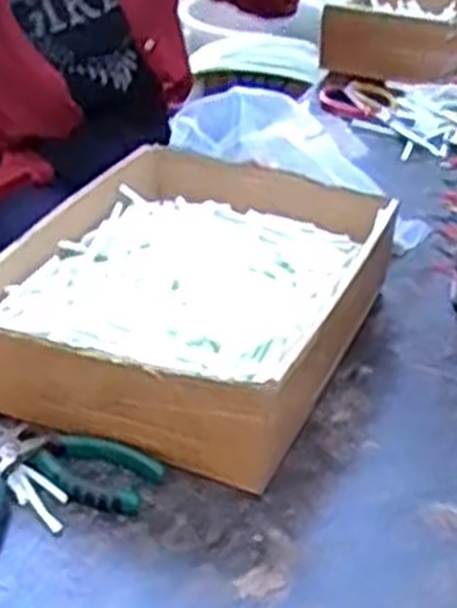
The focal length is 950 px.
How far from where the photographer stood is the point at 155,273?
727mm

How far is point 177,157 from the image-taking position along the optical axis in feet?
2.930

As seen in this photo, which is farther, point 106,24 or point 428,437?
point 106,24

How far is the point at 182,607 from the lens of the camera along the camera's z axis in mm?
539

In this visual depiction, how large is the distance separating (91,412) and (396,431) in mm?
221

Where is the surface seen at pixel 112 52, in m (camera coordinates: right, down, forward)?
(-0.135, -0.291, 1.141)

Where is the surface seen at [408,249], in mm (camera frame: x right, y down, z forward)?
(172, -50, 918)

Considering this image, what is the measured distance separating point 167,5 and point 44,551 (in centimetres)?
80.4

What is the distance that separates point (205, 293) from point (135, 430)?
5.36 inches

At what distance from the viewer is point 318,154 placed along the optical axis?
0.801m

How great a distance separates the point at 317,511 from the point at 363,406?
125 mm

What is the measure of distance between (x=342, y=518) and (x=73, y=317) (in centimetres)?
23.4

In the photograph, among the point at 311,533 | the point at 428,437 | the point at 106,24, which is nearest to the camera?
the point at 311,533

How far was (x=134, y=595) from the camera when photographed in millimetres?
544

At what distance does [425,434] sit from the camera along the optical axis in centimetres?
68.6

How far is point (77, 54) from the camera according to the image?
1.103 meters

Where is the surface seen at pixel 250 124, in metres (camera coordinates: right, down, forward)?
(0.019, -0.159, 0.871)

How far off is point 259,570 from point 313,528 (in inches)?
2.02

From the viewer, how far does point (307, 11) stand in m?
1.612

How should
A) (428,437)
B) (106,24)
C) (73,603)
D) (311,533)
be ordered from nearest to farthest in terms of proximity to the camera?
(73,603)
(311,533)
(428,437)
(106,24)

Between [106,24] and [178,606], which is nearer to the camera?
[178,606]

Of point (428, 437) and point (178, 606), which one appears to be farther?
point (428, 437)

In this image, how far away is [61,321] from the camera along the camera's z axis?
2.174 ft
